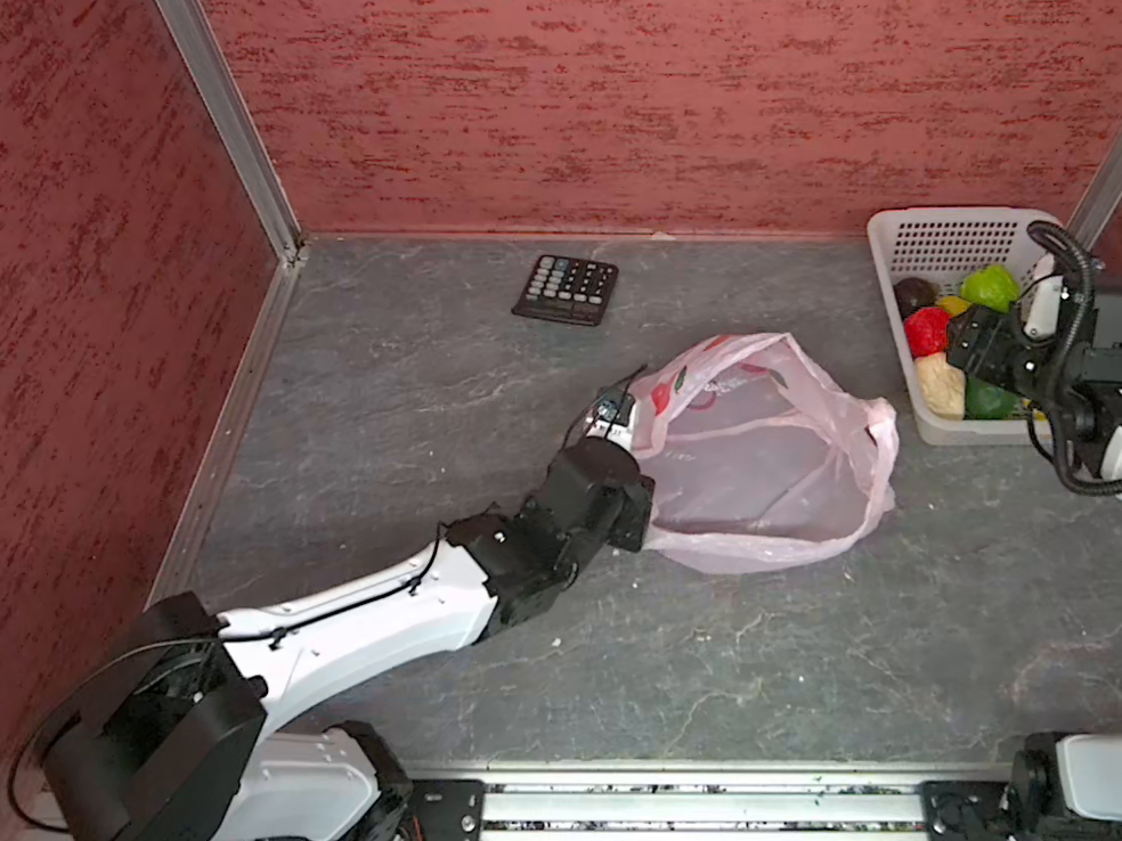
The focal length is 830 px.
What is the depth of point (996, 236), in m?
1.157
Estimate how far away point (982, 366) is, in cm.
78.2
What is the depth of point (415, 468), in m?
0.994
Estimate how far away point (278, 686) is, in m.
0.448
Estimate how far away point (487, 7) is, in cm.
98.1
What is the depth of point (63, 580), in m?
0.791
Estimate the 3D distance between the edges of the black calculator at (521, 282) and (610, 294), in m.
0.126
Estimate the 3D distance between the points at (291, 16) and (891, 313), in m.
0.815
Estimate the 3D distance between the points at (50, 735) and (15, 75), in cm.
58.0
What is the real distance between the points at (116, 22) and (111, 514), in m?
0.522
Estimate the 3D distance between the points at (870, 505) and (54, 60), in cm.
87.8
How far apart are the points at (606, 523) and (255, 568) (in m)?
0.488
